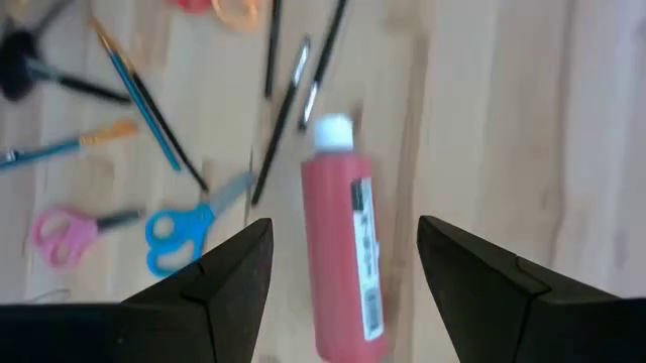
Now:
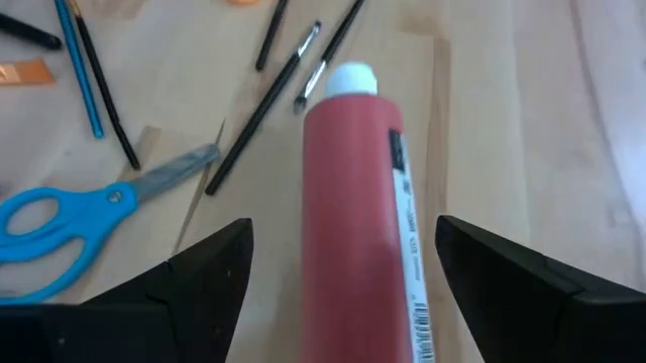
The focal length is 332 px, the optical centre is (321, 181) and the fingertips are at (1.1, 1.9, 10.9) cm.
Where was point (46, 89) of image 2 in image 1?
[134, 137]
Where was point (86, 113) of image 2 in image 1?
[164, 154]
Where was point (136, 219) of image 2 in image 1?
[215, 225]
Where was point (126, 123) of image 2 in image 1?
[191, 156]
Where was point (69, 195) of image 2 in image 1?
[176, 216]
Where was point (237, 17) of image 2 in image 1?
[241, 45]
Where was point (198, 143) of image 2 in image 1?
[239, 167]
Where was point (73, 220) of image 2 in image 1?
[184, 231]
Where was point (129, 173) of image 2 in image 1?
[204, 196]
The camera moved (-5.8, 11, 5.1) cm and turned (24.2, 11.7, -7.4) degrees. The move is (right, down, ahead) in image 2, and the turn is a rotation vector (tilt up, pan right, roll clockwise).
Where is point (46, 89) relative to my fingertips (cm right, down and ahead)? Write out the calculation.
Same point in image 1: (134, 137)
Lens distortion: small
Corrected for the turn = (134, 137) rotated by (-24.2, -11.7, 7.4) degrees = (25, 251)
Shift in y = 251 - 89 = 162 px
Pixels from centre = 251 - 181 = 70 px
Depth = (focal length * move down - pixels from centre * move ahead) / shift = (332 * 11 - 70 * 5.1) / 162 = (3652 - 357) / 162 = 3295 / 162 = 20.3 cm
Right of the camera ≈ -17.0 cm
Down from the camera ≈ -5.7 cm
Offset = (right, down, depth) - fingertips = (-17.0, -5.7, 20.3) - (1.1, 1.9, 10.9) = (-18.1, -7.6, 9.4) cm
Would closing now pinch that exact spot? no
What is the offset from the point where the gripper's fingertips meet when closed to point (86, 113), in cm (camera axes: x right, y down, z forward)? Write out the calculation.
Same point in image 1: (164, 154)
Lens distortion: small
Corrected for the turn = (164, 154) rotated by (-24.2, -11.7, 7.4) degrees = (56, 275)
Shift in y = 275 - 113 = 162 px
Pixels from centre = 275 - 181 = 94 px
Depth = (focal length * move down - pixels from centre * move ahead) / shift = (332 * 11 - 94 * 5.1) / 162 = (3652 - 479.4) / 162 = 3172.6 / 162 = 19.6 cm
Right of the camera ≈ -14.1 cm
Down from the camera ≈ -4.1 cm
Offset = (right, down, depth) - fingertips = (-14.1, -4.1, 19.6) - (1.1, 1.9, 10.9) = (-15.2, -6.0, 8.7) cm
Would closing now pinch that exact spot? no
